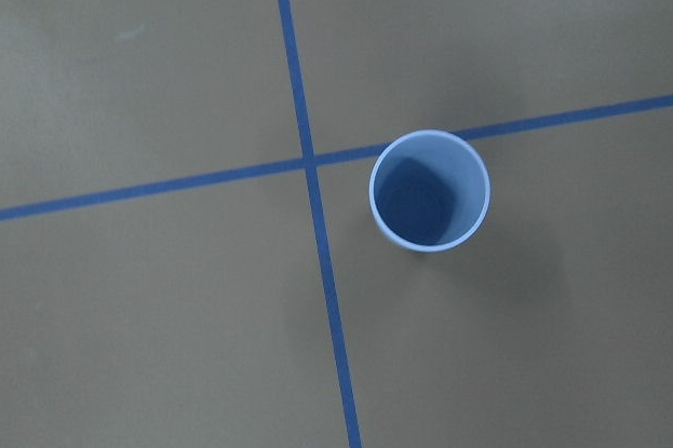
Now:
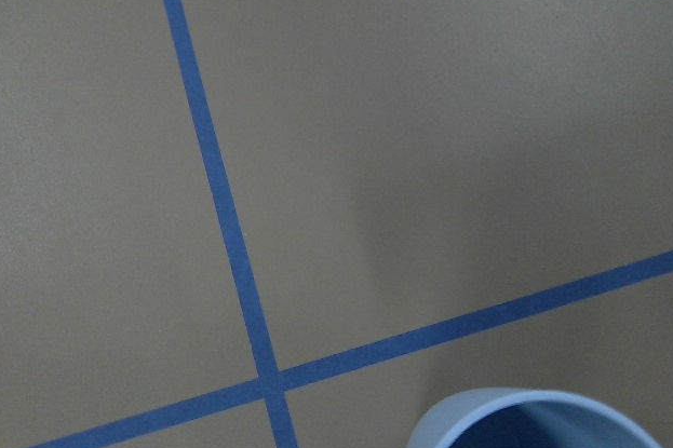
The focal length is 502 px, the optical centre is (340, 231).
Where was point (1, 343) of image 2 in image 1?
[159, 122]
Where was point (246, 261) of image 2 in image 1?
[302, 92]
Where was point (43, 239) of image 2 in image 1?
[185, 65]
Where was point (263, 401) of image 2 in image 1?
[304, 169]
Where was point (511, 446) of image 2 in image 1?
[436, 208]
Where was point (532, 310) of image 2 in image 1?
hidden
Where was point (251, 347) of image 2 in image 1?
[300, 140]
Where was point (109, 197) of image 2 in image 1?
[225, 45]
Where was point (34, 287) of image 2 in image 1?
[178, 92]
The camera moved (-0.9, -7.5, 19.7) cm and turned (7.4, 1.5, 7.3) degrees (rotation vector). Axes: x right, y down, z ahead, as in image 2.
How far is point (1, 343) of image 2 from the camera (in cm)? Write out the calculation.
Same point in image 1: (159, 122)
Lens distortion: small
With the camera's turn undone = (159, 122) rotated by (-7.4, -1.5, -7.3) degrees = (139, 212)
Shift in x = 139 - 1 = 138 px
Pixels from centre = 139 - 340 = -201 px
Depth = (focal length * move right - pixels from centre * move ahead) / shift = (502 * (-0.9) - (-201) * 19.7) / 138 = (-451.8 - (-3959.7)) / 138 = 3507.9 / 138 = 25.4 cm
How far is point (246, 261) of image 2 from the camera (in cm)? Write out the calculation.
Same point in image 1: (302, 92)
Lens distortion: small
With the camera's turn undone = (302, 92) rotated by (-7.4, -1.5, -7.3) degrees = (277, 166)
Shift in y = 166 - 261 = -95 px
Pixels from centre = 166 - 231 = -65 px
Depth = (focal length * move down - pixels from centre * move ahead) / shift = (502 * (-7.5) - (-65) * 19.7) / (-95) = (-3765 - (-1280.5)) / (-95) = -2484.5 / (-95) = 26.2 cm
